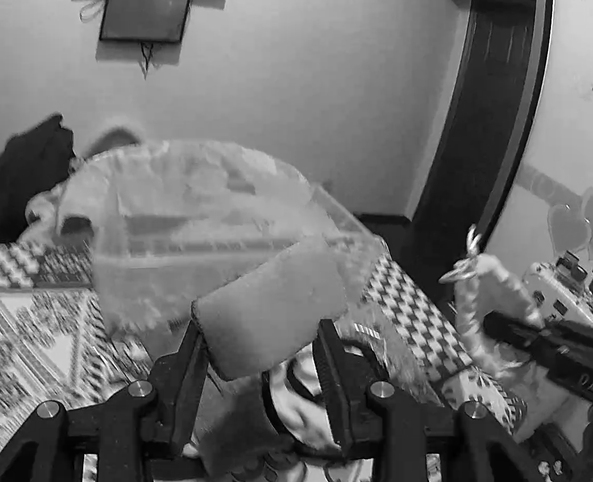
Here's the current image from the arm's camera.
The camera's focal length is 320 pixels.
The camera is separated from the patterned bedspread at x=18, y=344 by 17.5 cm.
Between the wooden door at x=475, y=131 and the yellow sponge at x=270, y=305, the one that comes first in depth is the yellow sponge.
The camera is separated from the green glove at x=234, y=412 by 15.6 cm.
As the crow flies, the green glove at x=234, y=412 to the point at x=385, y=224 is 241.1 cm.
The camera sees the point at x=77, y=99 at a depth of 115.6 cm.
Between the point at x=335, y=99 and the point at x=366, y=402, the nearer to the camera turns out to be the point at x=366, y=402.
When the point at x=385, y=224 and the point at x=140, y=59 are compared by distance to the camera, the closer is the point at x=140, y=59.
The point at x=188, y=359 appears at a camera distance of 8.6 cm.
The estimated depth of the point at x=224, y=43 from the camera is 134.6 cm.
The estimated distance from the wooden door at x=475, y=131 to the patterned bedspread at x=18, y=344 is 242.7 cm.
